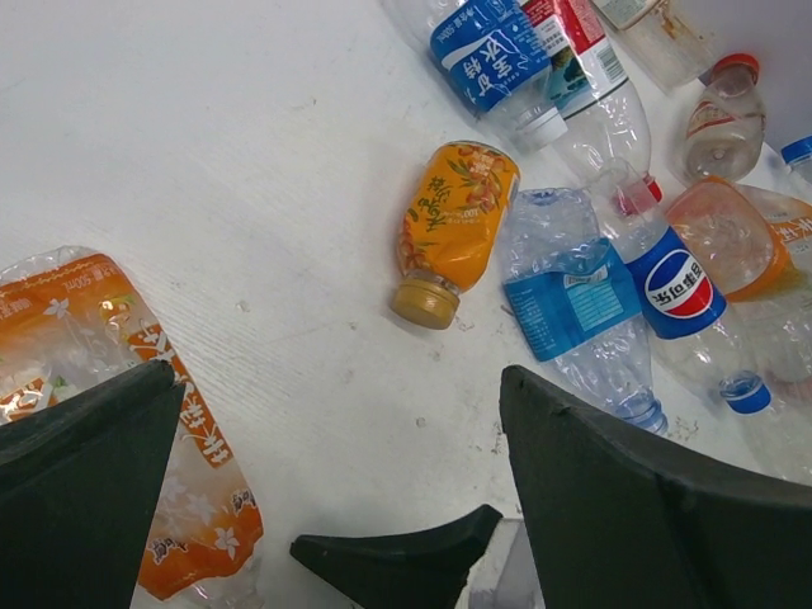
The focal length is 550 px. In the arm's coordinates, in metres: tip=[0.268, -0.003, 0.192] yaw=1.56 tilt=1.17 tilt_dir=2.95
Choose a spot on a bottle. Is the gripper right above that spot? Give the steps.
Bottle: at (569, 286)
Spot straight below the gripper: (220, 411)
Error right in the picture: about 0.237 m
Error up in the picture: about 0.098 m
Picture right, in the arm's axes = (cos(yaw), sin(yaw)) = (cos(1.56), sin(1.56)) = (0.011, 1.000)
Picture up, in the arm's axes = (-sin(yaw), cos(yaw)) = (-1.000, 0.011)
Move = error right * picture right + error up * picture up = 0.237 * (0.011, 1.000) + 0.098 * (-1.000, 0.011) = (-0.095, 0.238) m
Target = tip + move = (0.268, -0.003) + (-0.095, 0.238) = (0.173, 0.235) m
Length of the move = sqrt((-0.095)^2 + 0.238^2) = 0.256 m
Lined up (within 0.02 m)? 0.256 >= 0.02, so no
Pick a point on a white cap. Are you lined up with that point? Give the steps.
White cap: at (538, 133)
Spot straight below the gripper: (220, 411)
Error right in the picture: about 0.210 m
Error up in the picture: about 0.208 m
Picture right, in the arm's axes = (cos(yaw), sin(yaw)) = (cos(1.56), sin(1.56)) = (0.011, 1.000)
Picture up, in the arm's axes = (-sin(yaw), cos(yaw)) = (-1.000, 0.011)
Move = error right * picture right + error up * picture up = 0.210 * (0.011, 1.000) + 0.208 * (-1.000, 0.011) = (-0.206, 0.212) m
Target = tip + move = (0.268, -0.003) + (-0.206, 0.212) = (0.062, 0.209) m
Length of the move = sqrt((-0.206)^2 + 0.212^2) = 0.296 m
Lined up (within 0.02 m)? 0.296 >= 0.02, so no
